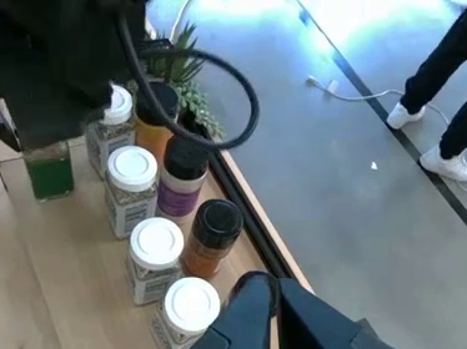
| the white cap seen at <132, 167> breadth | 0.04 meters |
